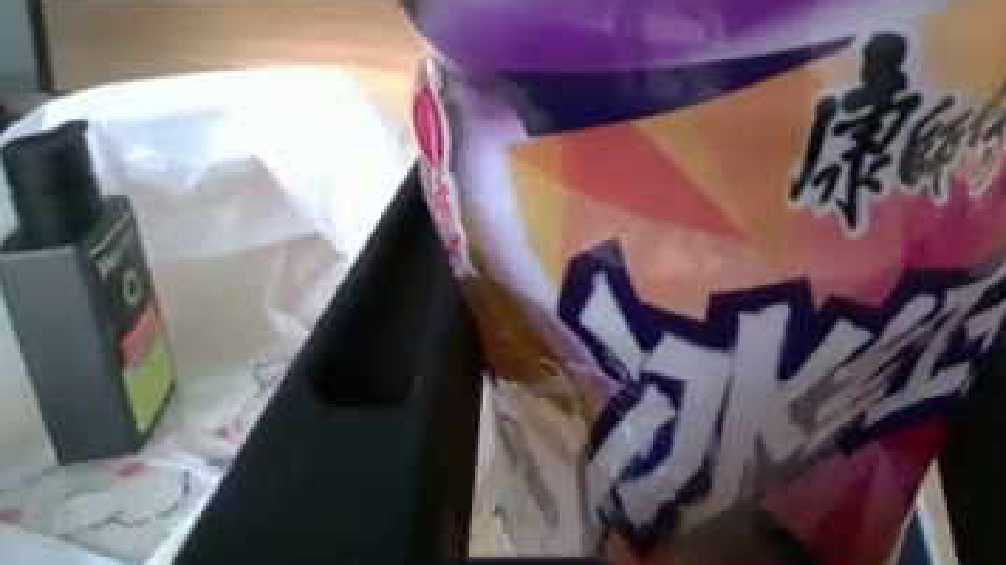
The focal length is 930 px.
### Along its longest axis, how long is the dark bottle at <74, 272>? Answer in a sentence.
It's about 151 mm long.

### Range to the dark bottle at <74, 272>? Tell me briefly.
Roughly 403 mm from the viewpoint.

